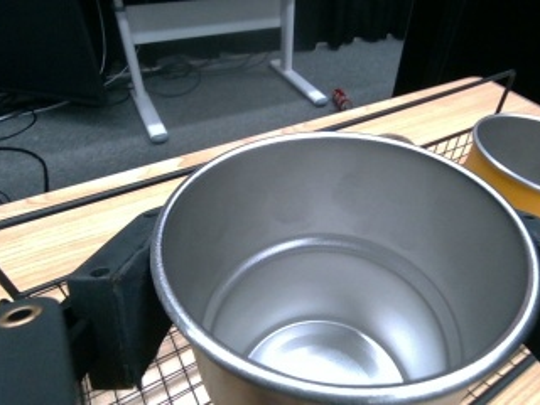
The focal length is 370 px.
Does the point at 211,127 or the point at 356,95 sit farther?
the point at 356,95

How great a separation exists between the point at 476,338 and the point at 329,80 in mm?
1926

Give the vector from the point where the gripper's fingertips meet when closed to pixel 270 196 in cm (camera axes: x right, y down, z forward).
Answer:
(-1.8, -0.8, -0.4)

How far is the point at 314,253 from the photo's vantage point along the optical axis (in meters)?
0.128

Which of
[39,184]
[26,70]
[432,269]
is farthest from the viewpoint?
[26,70]

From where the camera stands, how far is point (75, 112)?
1640mm

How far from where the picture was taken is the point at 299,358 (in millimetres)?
121

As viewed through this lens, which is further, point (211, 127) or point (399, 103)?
point (211, 127)

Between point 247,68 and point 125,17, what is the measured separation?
685 millimetres

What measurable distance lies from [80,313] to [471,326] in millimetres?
84

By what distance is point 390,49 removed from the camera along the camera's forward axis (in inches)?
86.72

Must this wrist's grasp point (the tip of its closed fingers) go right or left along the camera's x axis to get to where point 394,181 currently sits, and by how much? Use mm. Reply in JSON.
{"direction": "right", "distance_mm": 17}

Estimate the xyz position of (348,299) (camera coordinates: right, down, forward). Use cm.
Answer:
(2.8, 3.5, 13.0)

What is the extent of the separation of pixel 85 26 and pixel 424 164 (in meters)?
1.474

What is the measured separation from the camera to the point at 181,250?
0.082m

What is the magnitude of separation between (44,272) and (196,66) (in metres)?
1.872

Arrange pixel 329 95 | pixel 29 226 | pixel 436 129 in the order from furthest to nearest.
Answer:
1. pixel 329 95
2. pixel 436 129
3. pixel 29 226

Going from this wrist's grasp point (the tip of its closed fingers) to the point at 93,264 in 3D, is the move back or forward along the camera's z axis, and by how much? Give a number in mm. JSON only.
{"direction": "back", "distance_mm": 41}

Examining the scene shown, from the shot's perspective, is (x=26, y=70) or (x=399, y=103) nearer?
(x=399, y=103)

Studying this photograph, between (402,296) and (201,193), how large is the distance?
0.072m

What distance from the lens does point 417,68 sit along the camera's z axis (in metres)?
1.340

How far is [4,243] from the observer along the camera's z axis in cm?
30.1

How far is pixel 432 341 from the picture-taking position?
9.7 cm

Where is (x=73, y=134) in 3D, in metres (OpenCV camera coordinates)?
(-0.792, -0.277, 1.525)

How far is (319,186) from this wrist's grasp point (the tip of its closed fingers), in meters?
0.012

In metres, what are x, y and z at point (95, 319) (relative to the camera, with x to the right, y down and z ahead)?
(-0.032, 0.021, 0.068)

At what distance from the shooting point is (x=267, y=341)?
12.9 cm
